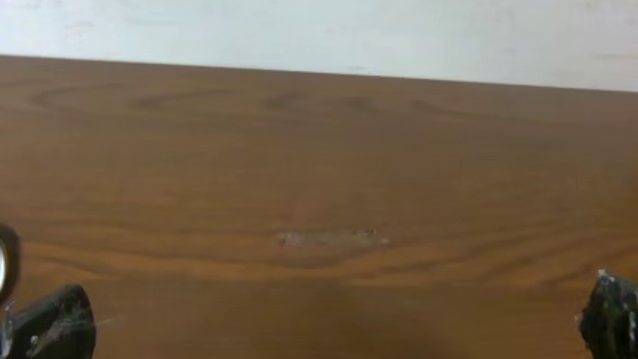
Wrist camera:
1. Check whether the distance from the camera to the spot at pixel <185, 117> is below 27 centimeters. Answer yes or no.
no
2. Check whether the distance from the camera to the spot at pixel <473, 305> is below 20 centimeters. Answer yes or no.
no
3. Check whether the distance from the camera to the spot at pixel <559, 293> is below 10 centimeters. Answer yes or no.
no
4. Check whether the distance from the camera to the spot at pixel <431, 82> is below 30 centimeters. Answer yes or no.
no
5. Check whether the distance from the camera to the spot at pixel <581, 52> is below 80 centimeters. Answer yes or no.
yes
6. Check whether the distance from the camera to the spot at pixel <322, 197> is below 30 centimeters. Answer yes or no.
no
